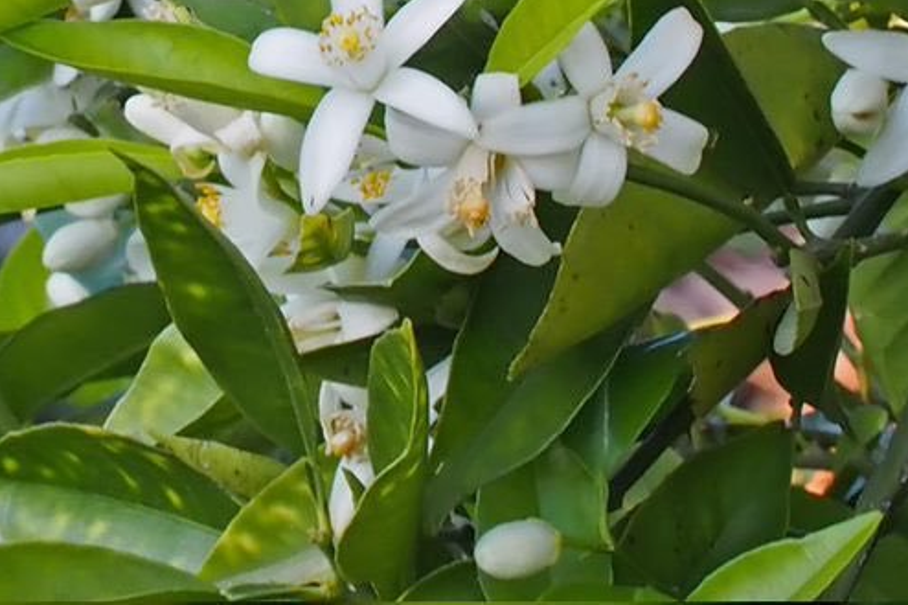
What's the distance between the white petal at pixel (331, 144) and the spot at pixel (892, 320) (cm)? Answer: 16.5
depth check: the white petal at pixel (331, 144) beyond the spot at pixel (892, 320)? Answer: no
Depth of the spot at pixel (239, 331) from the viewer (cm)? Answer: 52.9
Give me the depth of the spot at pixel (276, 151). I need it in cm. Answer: 53.2
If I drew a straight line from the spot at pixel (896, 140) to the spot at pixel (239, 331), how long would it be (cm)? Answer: 10.7
